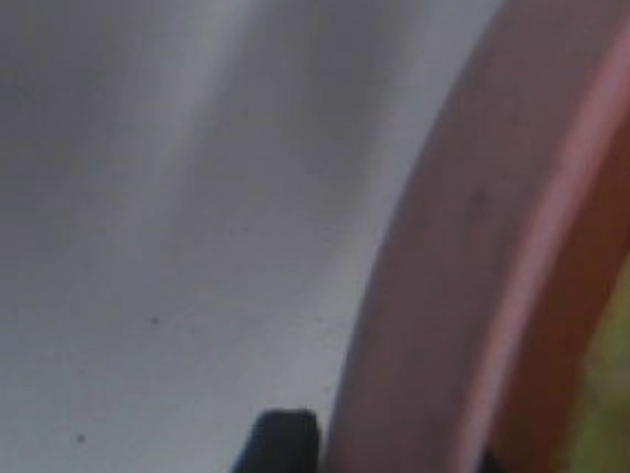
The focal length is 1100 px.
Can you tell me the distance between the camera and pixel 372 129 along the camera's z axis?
25.2 centimetres

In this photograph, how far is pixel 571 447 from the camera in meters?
0.123

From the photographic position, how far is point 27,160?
0.208 meters

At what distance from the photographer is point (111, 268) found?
8.72 inches

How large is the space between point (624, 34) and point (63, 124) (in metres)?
0.146

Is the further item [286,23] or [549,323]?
[286,23]

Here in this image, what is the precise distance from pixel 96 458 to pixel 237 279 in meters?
0.046

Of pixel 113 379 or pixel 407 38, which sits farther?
pixel 407 38

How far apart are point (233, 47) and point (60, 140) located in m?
0.041

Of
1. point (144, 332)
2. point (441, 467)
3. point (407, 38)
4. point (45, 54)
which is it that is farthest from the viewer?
point (407, 38)

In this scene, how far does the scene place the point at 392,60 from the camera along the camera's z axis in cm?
25.2

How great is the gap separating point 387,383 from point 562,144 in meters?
0.025

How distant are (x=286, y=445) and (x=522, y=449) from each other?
30 mm

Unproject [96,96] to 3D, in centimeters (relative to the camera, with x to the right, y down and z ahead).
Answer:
(-4.2, -2.7, 21.4)

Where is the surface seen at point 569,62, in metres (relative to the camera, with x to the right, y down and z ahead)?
(0.020, -0.014, 0.086)

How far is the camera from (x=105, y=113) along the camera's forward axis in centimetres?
21.5

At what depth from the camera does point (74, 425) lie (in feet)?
0.731

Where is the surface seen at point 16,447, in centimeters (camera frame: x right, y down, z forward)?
(-5.7, 4.1, 21.7)

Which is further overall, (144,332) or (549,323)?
(144,332)

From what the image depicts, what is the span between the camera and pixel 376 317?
0.316 feet

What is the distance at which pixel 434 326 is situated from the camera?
0.291 feet

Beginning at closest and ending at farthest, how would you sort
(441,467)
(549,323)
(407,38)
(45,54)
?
(441,467), (549,323), (45,54), (407,38)

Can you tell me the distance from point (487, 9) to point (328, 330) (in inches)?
3.43
